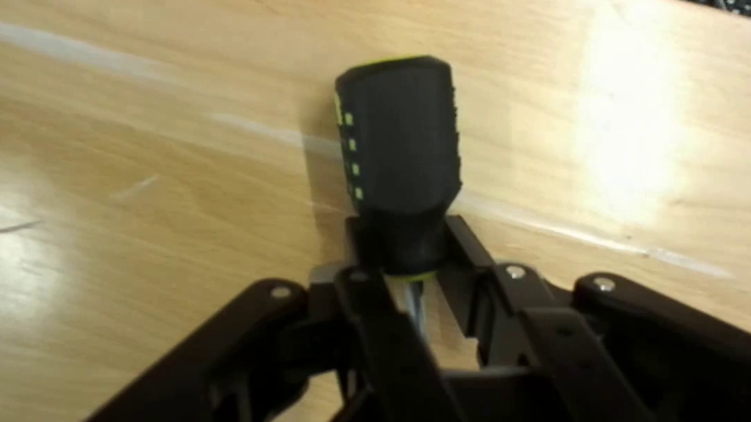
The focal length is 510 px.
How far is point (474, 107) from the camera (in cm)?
16.1
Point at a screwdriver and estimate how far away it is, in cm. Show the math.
Pixel: (397, 112)
Endpoints: (352, 202), (458, 190)
Size in the image = √((458 − 352)² + (202 − 190)²) = 107 px
Physical size ≈ 3.0 cm
Depth = focal length × physical size / size in the image = 510 × 3.0 / 107 = 14.3 cm
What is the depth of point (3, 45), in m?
0.162
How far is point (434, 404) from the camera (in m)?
0.076
